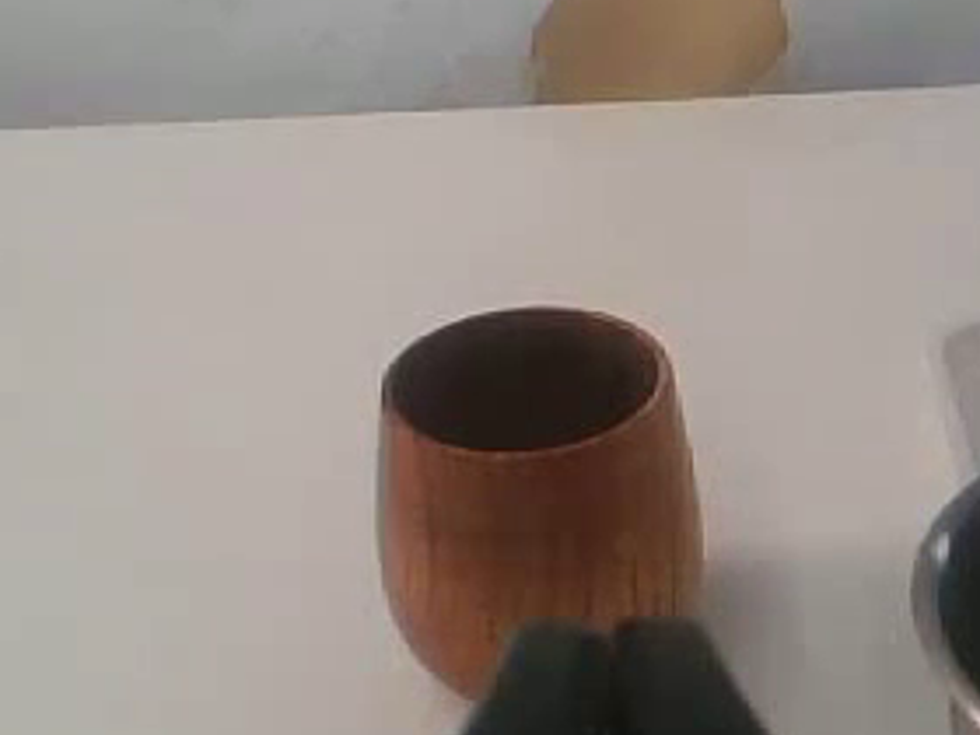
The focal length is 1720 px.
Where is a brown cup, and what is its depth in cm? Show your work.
Location: (537, 491)
Edge pixels: (379, 525), (687, 461)
Span in pixels = √((687 - 379)² + (525 - 461)²) = 315 px
Real span ≈ 6.9 cm
Depth = focal length × real span / span in pixels = 1720 × 6.9 / 315 = 37.7 cm
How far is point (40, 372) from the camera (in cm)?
55.0
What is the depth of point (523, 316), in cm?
40.7
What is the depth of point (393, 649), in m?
0.429
